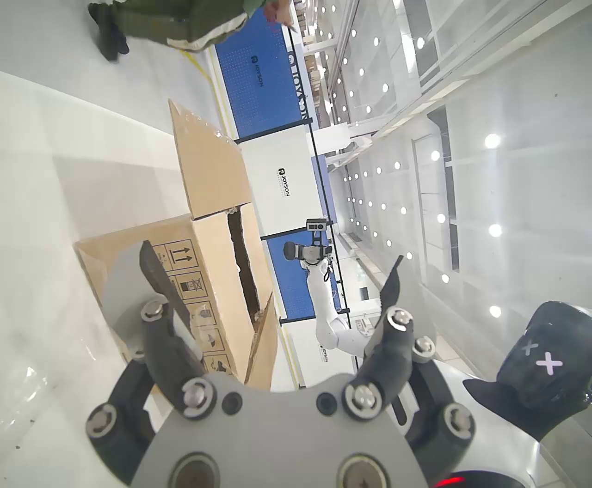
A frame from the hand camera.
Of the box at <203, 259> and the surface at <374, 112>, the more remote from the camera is the surface at <374, 112>.
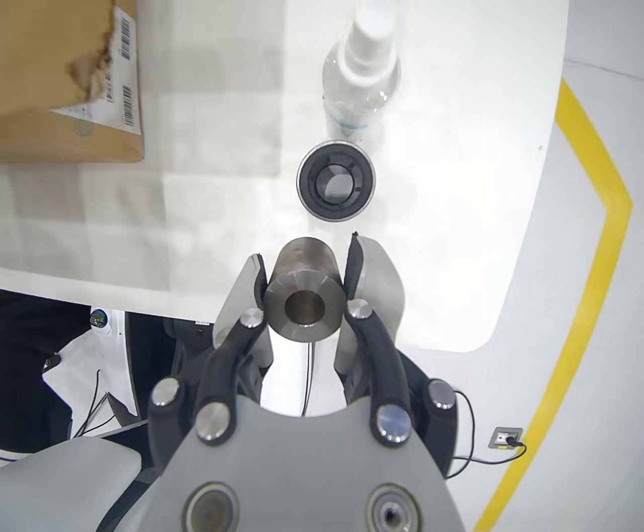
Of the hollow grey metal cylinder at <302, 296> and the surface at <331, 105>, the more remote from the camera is the surface at <331, 105>.
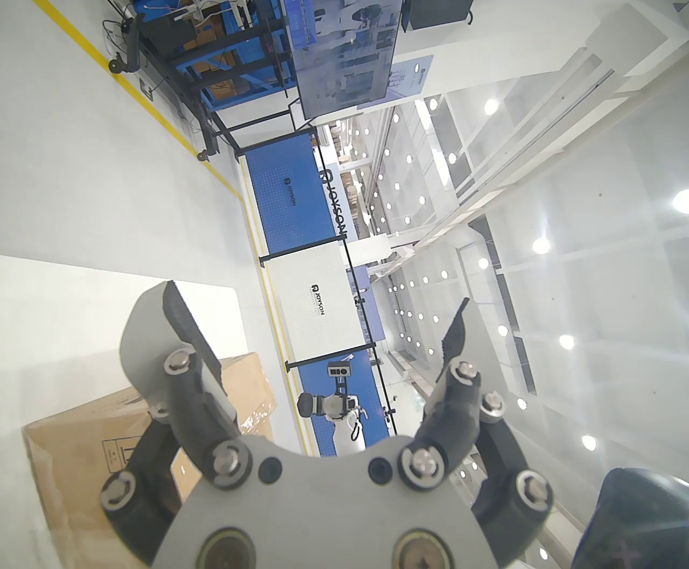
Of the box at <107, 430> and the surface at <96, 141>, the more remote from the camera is the surface at <96, 141>.
